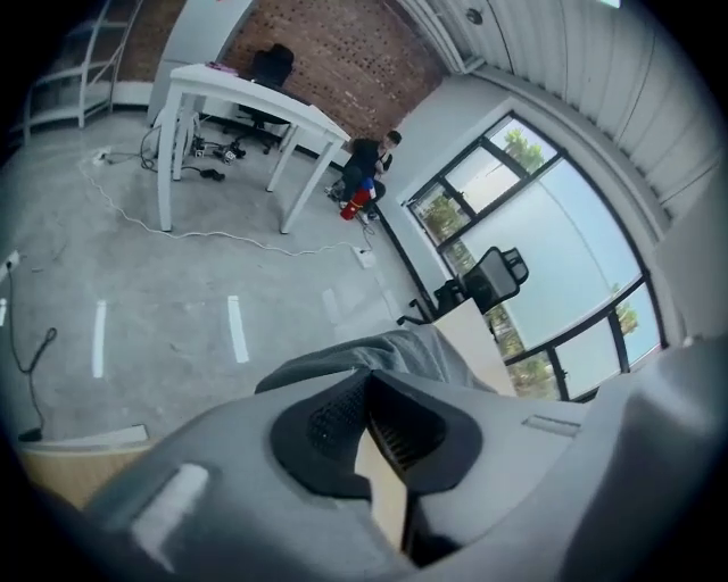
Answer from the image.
The point at 209,326 lies at roughly 57.5 cm from the camera.
From the look of it, the person @ 369,164 is 167.4 cm from the camera.
From the lens, the point at 522,342 is about 150.0 cm away.
